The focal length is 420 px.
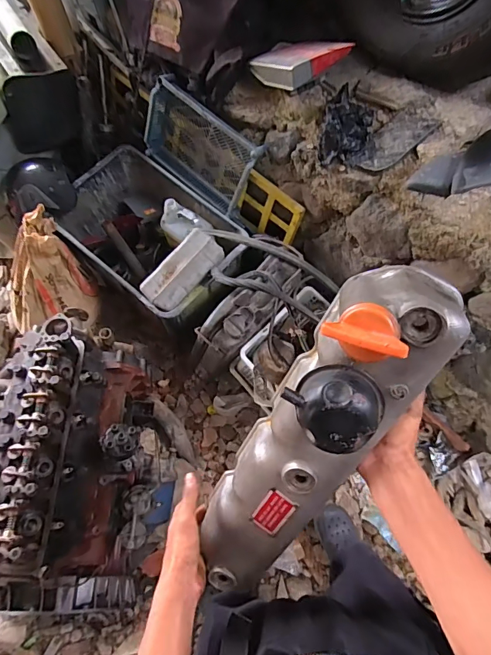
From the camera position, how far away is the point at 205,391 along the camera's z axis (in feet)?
5.11

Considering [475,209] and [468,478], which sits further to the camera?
[468,478]

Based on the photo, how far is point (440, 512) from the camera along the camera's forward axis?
0.41 metres

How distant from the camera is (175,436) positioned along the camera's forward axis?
1.38 m

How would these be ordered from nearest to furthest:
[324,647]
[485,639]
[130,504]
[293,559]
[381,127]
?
[485,639], [324,647], [130,504], [381,127], [293,559]

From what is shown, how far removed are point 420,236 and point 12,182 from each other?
1.29 meters

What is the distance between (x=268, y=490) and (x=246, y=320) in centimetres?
71.4

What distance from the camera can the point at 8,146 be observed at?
1.41 metres

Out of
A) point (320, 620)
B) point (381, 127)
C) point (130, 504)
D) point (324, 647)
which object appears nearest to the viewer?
point (324, 647)

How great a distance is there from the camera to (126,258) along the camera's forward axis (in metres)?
1.52

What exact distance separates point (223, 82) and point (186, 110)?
0.616 ft

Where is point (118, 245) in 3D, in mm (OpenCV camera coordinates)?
(-456, -296, 1494)

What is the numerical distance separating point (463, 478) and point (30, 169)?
1761 mm

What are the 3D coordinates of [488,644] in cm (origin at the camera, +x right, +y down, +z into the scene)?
(19.7, 25.8, 33.7)

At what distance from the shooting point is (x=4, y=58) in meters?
1.28

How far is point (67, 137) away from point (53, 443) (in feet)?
3.55

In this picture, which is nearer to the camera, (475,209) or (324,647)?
(324,647)

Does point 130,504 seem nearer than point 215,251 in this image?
Yes

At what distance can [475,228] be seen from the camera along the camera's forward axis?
1.01 m

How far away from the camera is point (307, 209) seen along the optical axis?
128.2 cm

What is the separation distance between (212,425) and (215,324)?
485 mm

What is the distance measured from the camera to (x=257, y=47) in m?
1.22

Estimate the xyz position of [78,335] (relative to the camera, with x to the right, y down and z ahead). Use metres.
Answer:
(-0.426, 0.020, 1.060)
